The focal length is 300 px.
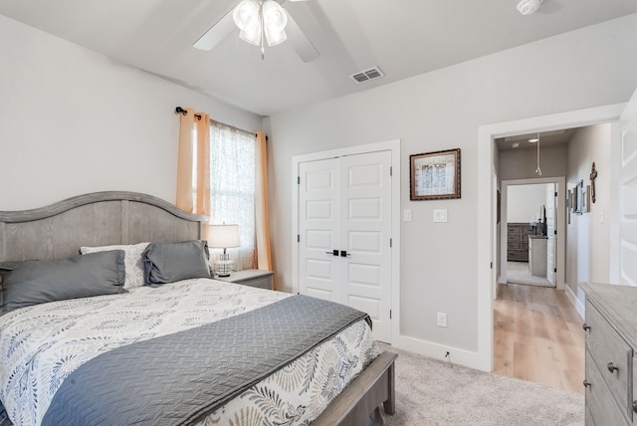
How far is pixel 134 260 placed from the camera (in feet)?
8.43

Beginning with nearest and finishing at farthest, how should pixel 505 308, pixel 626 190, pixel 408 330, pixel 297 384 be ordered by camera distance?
pixel 297 384, pixel 626 190, pixel 408 330, pixel 505 308

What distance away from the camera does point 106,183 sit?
271 cm

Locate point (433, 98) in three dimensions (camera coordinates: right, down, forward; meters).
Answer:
(1.10, -1.10, 2.88)

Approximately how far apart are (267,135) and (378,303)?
262 cm

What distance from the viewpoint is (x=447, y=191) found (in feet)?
9.21

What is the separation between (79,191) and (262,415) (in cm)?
248

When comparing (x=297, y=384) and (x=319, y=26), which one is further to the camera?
(x=319, y=26)

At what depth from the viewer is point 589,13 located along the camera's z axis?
209 cm

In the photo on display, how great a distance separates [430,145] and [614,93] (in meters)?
1.29

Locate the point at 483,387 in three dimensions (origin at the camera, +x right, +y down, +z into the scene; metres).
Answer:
(1.26, 1.34, 2.31)

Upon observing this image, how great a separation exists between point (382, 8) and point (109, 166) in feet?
8.65

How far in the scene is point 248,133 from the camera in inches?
155

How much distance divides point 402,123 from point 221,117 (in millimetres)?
2129

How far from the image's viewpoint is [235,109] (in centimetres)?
383

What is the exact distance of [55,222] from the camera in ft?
7.65

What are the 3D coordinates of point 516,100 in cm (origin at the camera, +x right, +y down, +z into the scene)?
(163, -93, 248)

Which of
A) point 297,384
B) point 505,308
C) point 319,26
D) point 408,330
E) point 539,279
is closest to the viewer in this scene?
point 297,384

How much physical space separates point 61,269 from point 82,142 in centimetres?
114

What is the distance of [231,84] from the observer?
10.6 feet

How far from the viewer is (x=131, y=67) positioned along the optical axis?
286 cm

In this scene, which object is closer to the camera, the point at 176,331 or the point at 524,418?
the point at 176,331

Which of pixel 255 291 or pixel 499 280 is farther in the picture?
pixel 499 280
